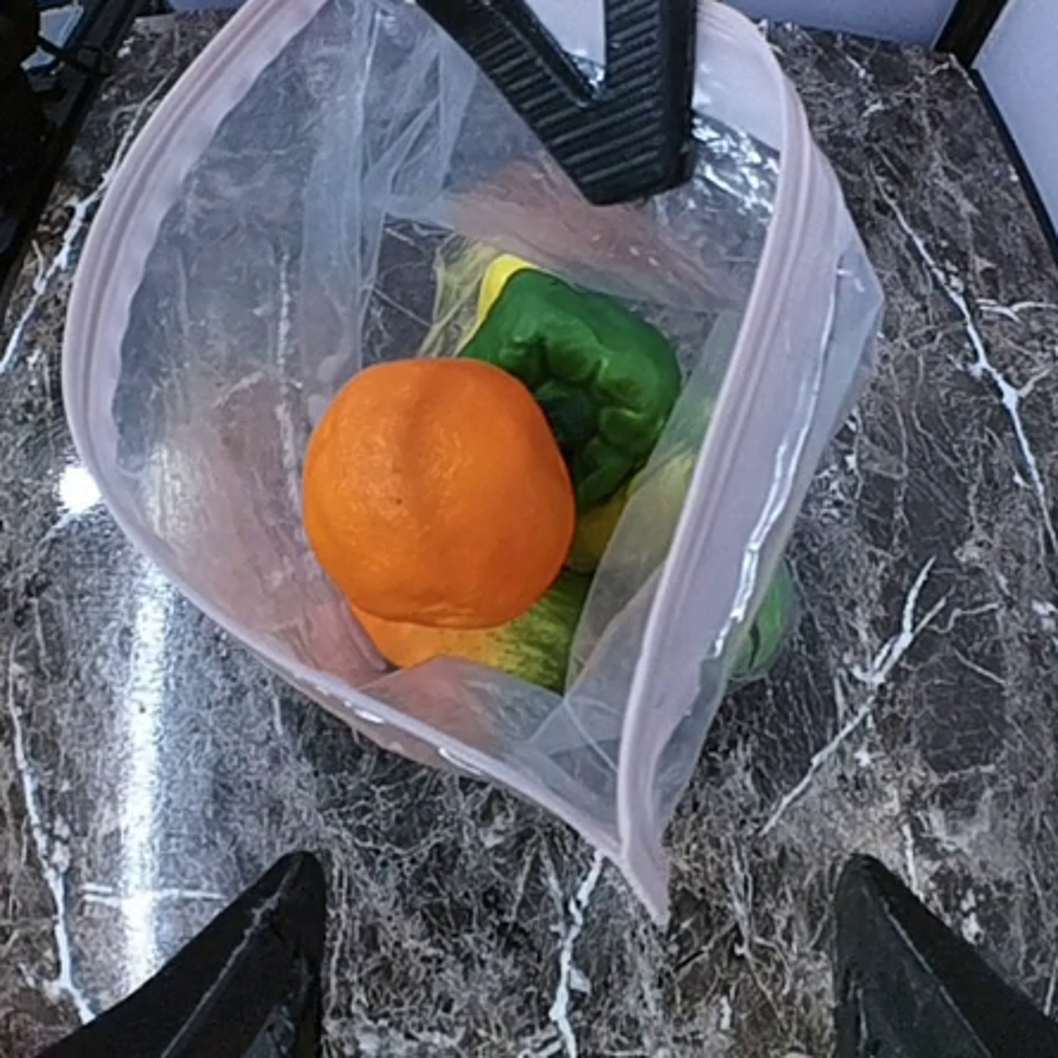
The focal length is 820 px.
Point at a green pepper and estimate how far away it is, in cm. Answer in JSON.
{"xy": [595, 367], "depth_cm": 24.3}
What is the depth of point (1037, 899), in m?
0.34
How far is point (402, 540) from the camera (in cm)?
18.9
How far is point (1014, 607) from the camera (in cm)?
39.7
